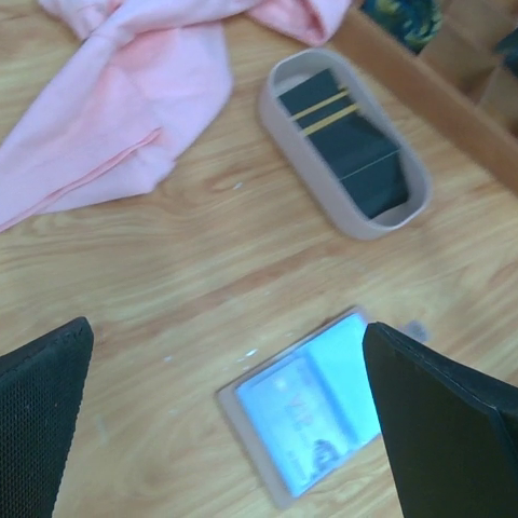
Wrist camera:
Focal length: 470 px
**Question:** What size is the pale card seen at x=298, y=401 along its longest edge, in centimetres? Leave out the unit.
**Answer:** 9.5

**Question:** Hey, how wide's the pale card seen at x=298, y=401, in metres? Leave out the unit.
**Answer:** 0.068

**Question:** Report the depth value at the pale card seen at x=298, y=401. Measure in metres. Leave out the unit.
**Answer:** 0.379

